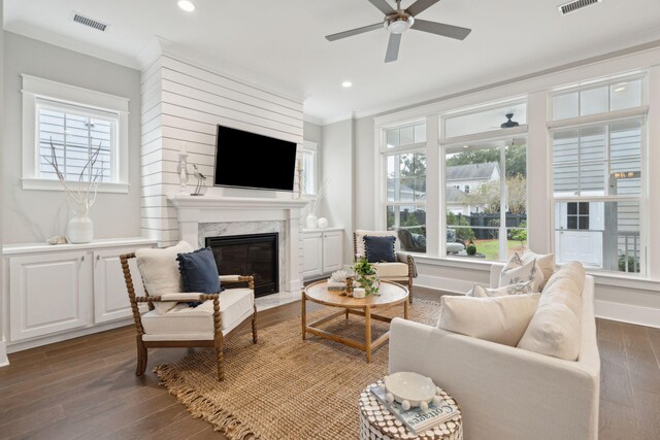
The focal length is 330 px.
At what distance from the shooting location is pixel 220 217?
12.7ft

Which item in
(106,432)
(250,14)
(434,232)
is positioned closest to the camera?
(106,432)

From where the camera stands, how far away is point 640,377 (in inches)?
92.7

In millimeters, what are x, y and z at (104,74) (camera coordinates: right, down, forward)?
(-2504, -1616, 3615)

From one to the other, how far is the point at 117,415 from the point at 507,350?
7.19 ft

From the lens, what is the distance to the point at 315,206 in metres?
6.16

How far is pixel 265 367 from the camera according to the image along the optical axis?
2.53m

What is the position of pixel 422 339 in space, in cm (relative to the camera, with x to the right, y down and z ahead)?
(43, 55, 150)

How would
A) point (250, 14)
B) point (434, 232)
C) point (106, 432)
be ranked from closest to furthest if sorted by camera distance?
1. point (106, 432)
2. point (250, 14)
3. point (434, 232)

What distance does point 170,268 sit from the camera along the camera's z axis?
8.46 ft

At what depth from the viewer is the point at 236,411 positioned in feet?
6.47

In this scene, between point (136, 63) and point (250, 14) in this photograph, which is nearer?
point (250, 14)

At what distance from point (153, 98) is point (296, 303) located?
2.97 m

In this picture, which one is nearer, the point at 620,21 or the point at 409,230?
the point at 620,21

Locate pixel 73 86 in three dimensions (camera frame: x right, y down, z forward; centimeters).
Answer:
(-267, -140, 339)

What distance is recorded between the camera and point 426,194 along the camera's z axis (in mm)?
5109

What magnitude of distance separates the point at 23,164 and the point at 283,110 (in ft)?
9.63

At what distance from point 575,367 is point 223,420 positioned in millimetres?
1778

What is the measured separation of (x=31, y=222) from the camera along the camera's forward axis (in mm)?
3168

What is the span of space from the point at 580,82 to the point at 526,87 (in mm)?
550

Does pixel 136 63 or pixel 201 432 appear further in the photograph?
pixel 136 63

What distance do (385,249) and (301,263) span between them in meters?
1.26

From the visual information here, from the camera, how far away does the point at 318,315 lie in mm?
3713
